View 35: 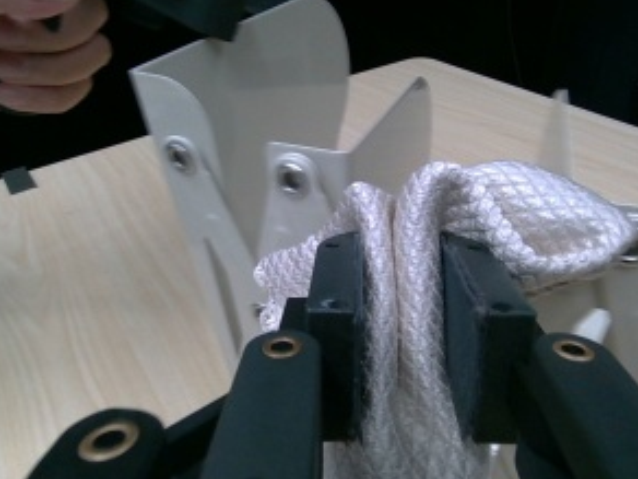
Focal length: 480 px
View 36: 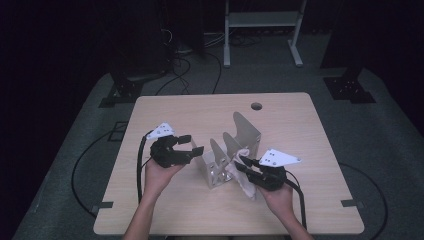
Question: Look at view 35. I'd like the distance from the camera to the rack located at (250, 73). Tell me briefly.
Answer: About 181 mm.

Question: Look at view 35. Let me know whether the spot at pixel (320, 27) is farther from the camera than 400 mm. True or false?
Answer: false

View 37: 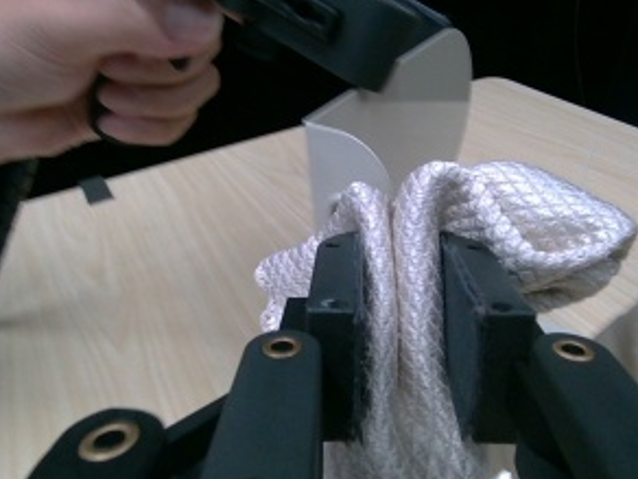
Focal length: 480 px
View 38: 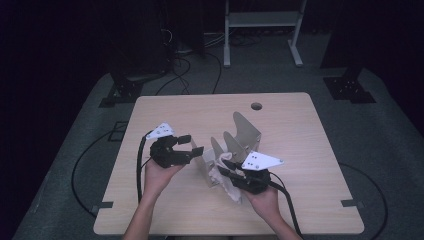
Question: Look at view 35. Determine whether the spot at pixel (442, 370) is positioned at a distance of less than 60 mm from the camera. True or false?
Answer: false

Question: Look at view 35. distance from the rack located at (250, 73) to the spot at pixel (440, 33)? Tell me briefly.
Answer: Somewhere around 1427 mm.

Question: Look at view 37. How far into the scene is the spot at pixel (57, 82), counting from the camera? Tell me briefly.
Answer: About 172 mm.

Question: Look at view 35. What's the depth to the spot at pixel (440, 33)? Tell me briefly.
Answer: Looks like 1427 mm.

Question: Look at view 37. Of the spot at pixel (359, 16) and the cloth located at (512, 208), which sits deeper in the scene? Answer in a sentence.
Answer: The farther one is the spot at pixel (359, 16).

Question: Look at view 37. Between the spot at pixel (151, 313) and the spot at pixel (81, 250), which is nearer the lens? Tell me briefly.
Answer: The spot at pixel (151, 313).

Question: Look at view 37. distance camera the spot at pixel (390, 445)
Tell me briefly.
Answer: 76 mm.

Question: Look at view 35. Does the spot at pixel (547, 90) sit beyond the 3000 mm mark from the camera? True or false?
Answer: false

